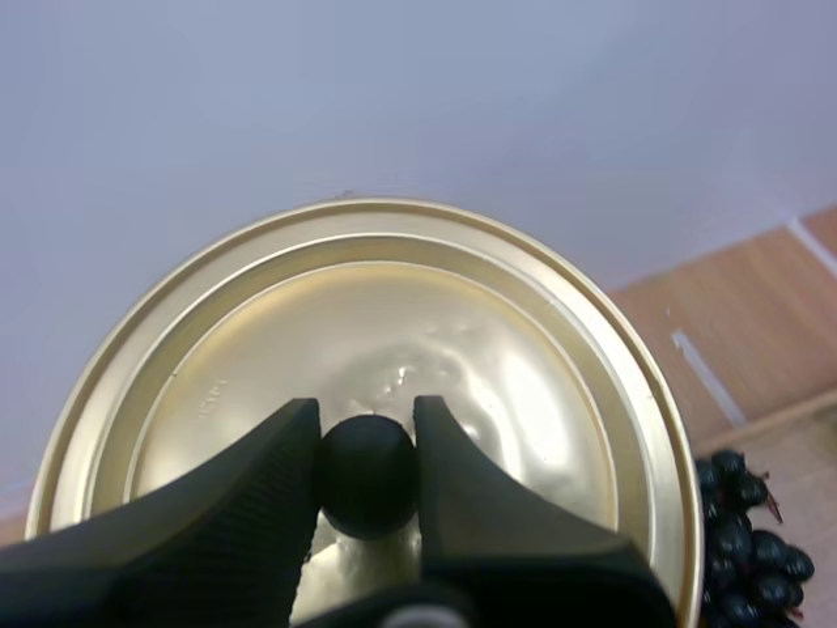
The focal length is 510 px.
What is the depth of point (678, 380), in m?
0.416
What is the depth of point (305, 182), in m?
0.242
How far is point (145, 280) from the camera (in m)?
0.256
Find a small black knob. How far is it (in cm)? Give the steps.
Position in the image: (368, 461)
Edge pixels: (366, 415), (366, 539)
Size in pixels = 539 - 415 = 124 px
Real size ~ 2.8 cm
Distance = focal length * real size / size in pixels = 510 * 2.8 / 124 = 11.5 cm
